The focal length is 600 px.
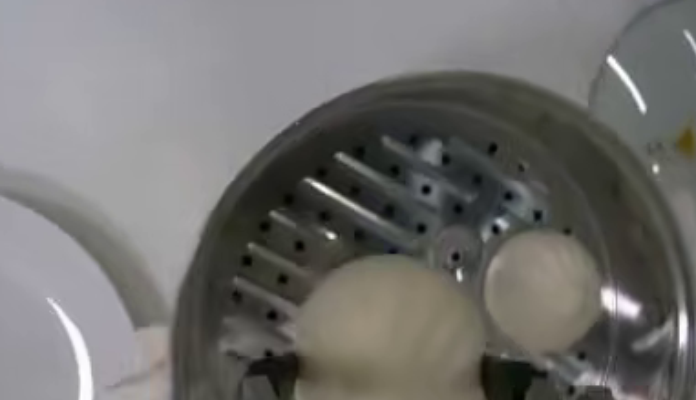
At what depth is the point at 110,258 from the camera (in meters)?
0.483

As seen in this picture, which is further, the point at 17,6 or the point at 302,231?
the point at 17,6

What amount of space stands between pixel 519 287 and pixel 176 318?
0.661ft

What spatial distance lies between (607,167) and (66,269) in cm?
38.9

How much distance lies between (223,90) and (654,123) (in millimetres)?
407

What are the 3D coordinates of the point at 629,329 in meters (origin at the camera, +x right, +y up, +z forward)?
(0.189, -0.087, 0.392)

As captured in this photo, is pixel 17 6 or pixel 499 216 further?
pixel 17 6

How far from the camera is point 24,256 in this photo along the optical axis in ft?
1.492

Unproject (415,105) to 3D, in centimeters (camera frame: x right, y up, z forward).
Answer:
(4.1, 5.8, 36.8)

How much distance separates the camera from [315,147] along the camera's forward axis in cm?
36.0

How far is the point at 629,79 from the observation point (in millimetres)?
577

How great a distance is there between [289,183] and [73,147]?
219 millimetres

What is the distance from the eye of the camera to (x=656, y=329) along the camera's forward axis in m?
0.371

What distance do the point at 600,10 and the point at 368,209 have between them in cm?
36.3

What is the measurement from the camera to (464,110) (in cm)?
37.4

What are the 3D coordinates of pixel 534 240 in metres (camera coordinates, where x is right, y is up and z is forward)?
(0.116, -0.025, 0.370)

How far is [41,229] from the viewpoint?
0.450 metres

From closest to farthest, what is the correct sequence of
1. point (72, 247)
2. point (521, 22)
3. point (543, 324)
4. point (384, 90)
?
point (384, 90) < point (543, 324) < point (72, 247) < point (521, 22)

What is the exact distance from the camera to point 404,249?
37.6 centimetres

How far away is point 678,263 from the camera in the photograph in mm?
340

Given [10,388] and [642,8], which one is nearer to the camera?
[10,388]

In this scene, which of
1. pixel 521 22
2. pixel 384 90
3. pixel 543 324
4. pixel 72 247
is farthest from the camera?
pixel 521 22

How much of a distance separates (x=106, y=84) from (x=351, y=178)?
0.785ft
